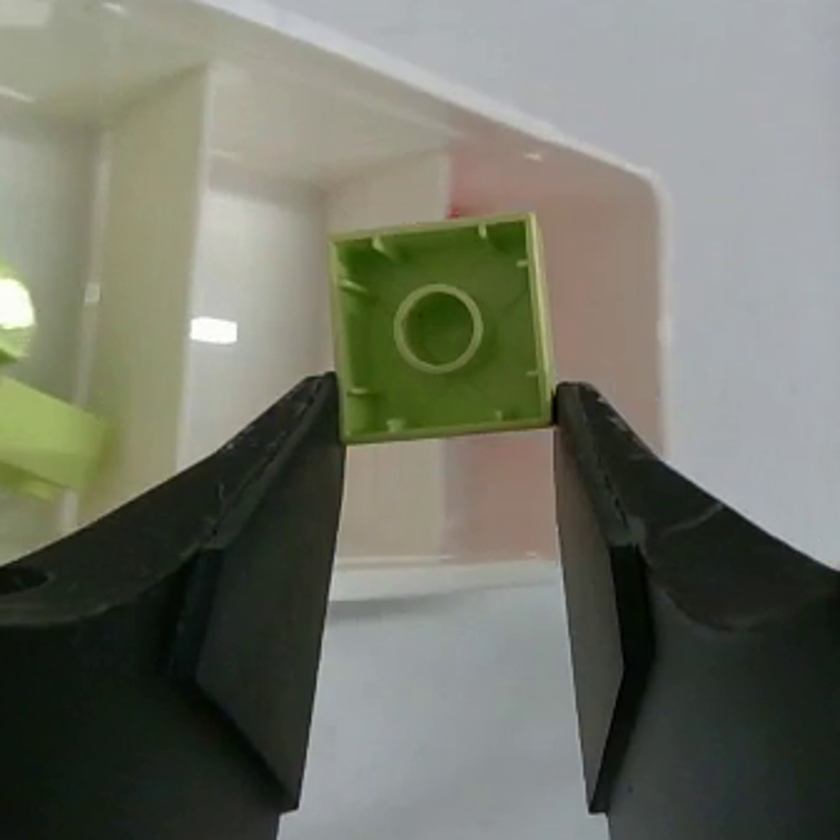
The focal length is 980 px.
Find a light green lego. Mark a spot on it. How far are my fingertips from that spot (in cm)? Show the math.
Where the fingertips would meet: at (463, 402), depth ~ 14.9 cm
Light green lego: at (437, 305), depth ~ 15.1 cm
Ahead = object depth - fingertip depth = 15.1 - 14.9 = 0.2 cm
Right of the fingertips ~ -0.4 cm
Down from the fingertips ~ -1.5 cm
Straight-line distance = sqrt(ahead**2 + right**2 + down**2) = sqrt(0.2**2 + (-0.4)**2 + (-1.5)**2) = 1.6 cm
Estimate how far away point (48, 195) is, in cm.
28.3
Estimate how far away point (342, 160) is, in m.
0.324
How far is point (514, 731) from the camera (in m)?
0.394
